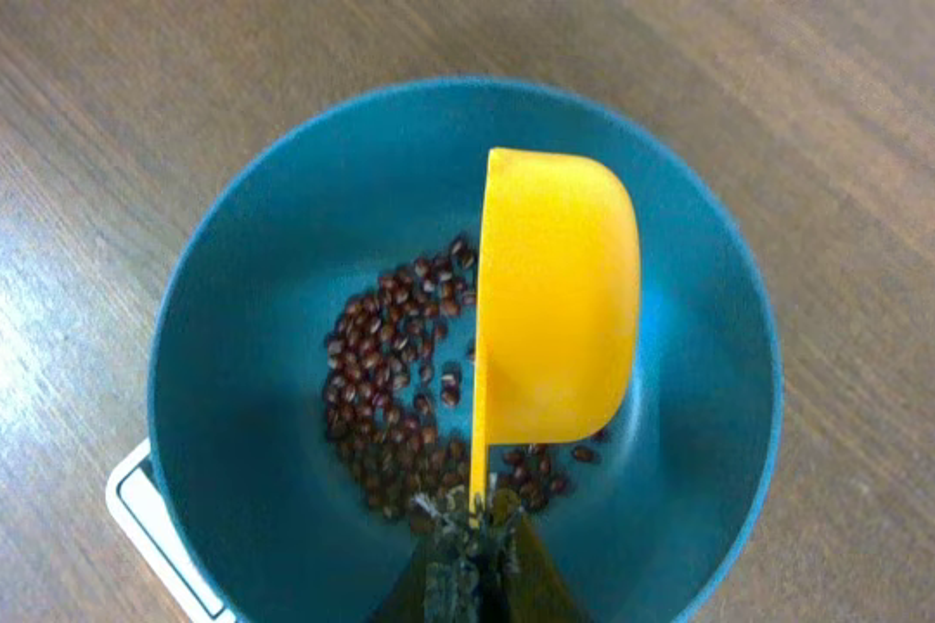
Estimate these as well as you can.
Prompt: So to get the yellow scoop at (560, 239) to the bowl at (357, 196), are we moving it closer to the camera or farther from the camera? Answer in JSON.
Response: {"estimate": "farther"}

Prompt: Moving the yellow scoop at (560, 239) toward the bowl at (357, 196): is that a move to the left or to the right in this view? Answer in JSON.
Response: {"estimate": "left"}

